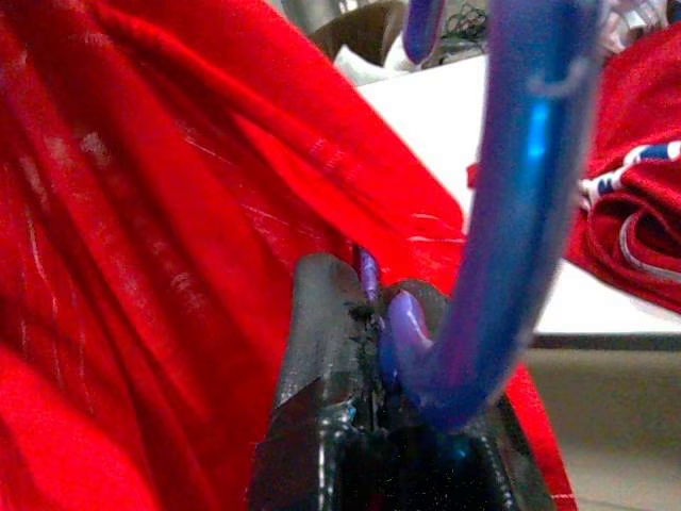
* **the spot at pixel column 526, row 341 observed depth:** 57 mm
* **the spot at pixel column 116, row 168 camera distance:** 131 mm
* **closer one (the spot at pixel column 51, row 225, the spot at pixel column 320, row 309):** The spot at pixel column 320, row 309
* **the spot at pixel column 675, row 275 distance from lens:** 232 mm
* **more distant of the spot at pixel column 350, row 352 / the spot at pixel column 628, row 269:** The spot at pixel column 628, row 269
